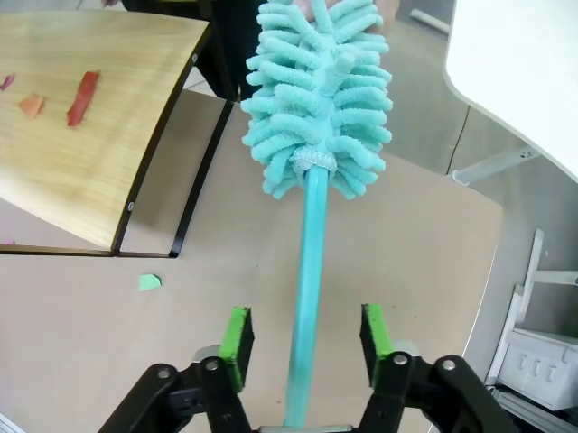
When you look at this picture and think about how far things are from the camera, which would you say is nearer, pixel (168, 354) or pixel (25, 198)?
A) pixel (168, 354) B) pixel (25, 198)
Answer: B) pixel (25, 198)
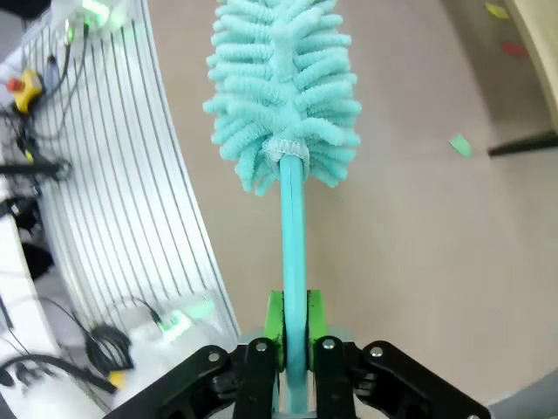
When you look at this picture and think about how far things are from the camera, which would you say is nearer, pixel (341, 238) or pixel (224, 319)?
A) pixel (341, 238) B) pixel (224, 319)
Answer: A) pixel (341, 238)
